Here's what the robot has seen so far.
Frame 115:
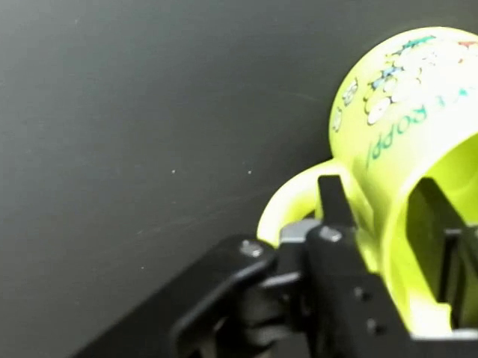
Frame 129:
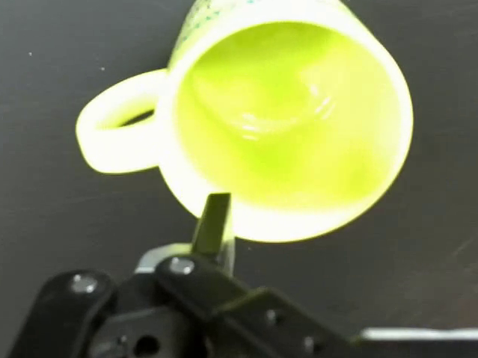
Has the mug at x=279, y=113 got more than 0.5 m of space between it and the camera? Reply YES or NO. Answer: NO
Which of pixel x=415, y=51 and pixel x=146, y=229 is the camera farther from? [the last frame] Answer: pixel x=146, y=229
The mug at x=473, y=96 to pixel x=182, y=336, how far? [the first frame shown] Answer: 0.103 m
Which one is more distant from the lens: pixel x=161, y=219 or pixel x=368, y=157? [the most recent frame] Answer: pixel x=161, y=219
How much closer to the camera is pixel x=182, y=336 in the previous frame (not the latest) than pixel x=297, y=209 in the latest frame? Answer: 0.116 m
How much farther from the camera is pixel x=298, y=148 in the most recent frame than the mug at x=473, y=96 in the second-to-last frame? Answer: 0.108 m
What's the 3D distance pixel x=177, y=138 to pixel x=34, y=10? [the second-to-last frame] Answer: 0.074 m
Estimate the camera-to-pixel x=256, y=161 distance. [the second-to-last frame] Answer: 0.244 m
